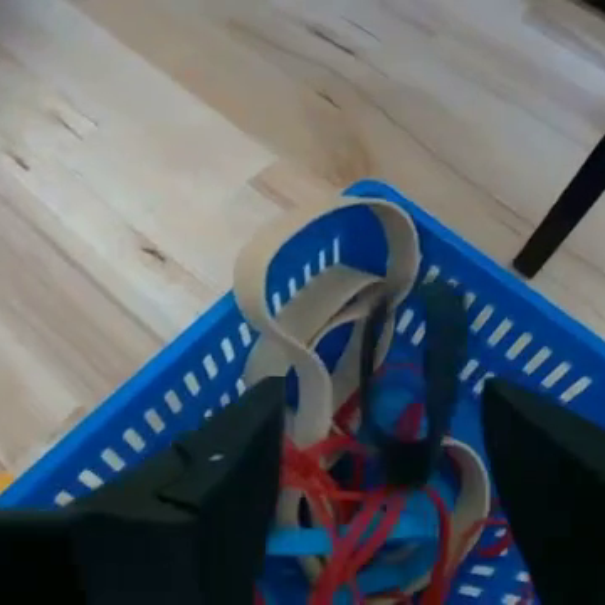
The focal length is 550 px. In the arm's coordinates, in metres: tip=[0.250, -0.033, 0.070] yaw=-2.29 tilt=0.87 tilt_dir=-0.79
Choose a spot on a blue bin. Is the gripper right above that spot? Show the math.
Blue bin: at (531, 347)
Going straight down, the gripper lands at: (355, 458)
Offset right in the picture ≈ 0.055 m
Offset up in the picture ≈ 0.033 m
Picture right, in the arm's axes = (cos(yaw), sin(yaw)) = (cos(-2.29), sin(-2.29)) = (-0.659, -0.752)
Picture up, in the arm's axes = (-sin(yaw), cos(yaw)) = (0.752, -0.659)
Move = offset right × picture right + offset up × picture up = 0.055 × (-0.659, -0.752) + 0.033 × (0.752, -0.659) = (-0.011, -0.063) m
New position = tip + move = (0.250, -0.033) + (-0.011, -0.063) = (0.239, -0.096) m
Length of the move = √((-0.011)² + (-0.063)²) = 0.064 m
Lined up (within 0.02 m)? 0.064 ≥ 0.02, so no
